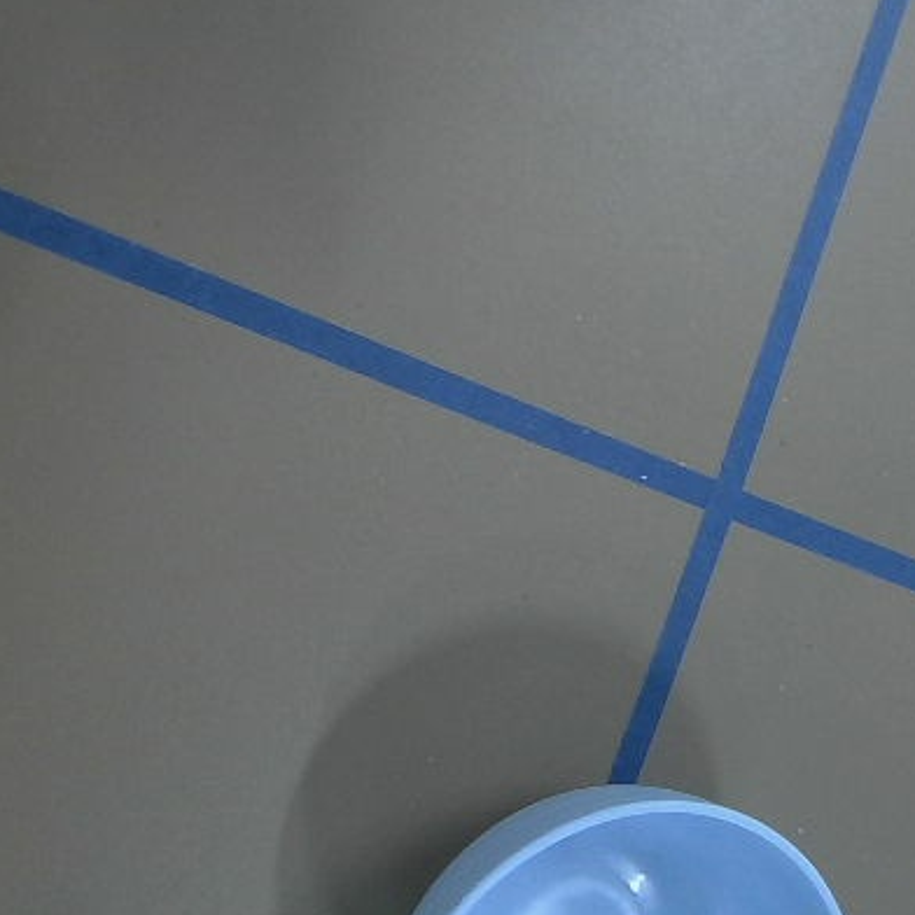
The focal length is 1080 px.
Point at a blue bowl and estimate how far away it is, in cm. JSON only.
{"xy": [608, 874], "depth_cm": 31.9}
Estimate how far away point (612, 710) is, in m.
0.33
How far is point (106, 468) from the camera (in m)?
0.28
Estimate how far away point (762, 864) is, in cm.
30.2
